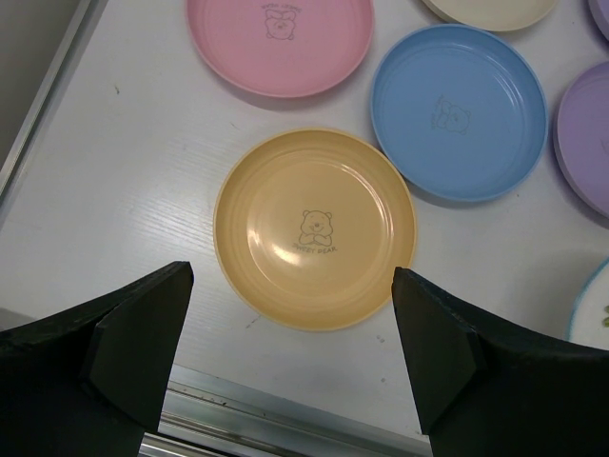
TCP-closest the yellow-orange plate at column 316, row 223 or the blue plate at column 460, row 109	the yellow-orange plate
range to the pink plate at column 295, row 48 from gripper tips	13 inches
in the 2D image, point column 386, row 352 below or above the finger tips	below
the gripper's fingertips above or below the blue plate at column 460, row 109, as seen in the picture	below
